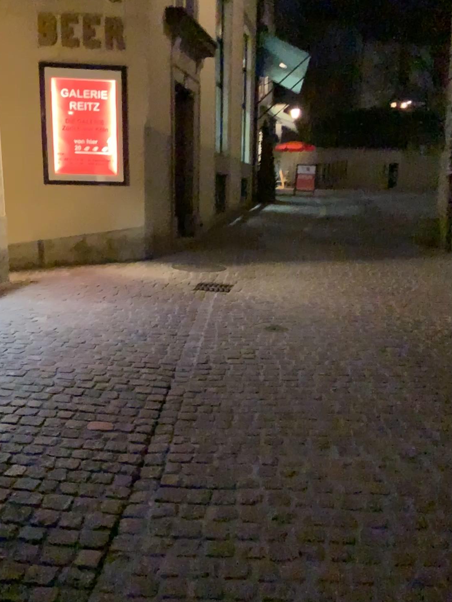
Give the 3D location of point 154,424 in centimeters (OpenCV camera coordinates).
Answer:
(-35, 62, 325)

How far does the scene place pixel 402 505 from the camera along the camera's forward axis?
8.17 feet

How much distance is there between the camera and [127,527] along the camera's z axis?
7.70 ft

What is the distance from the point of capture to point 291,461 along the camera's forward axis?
287 cm

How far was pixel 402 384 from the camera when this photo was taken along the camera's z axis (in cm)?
385

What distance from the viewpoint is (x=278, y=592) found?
6.54 ft

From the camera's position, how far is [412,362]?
13.9 feet

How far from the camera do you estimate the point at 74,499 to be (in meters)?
2.50

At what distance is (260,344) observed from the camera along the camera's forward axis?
15.4 feet

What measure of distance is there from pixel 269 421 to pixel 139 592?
144 cm

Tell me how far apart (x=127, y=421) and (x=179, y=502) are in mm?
822

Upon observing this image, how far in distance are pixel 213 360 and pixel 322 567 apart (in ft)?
7.50

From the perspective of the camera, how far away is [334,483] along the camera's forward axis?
105 inches

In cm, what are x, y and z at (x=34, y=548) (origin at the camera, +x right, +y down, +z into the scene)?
(-64, 83, 217)

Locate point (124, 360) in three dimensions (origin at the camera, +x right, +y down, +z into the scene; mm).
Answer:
(-654, 379, 4187)
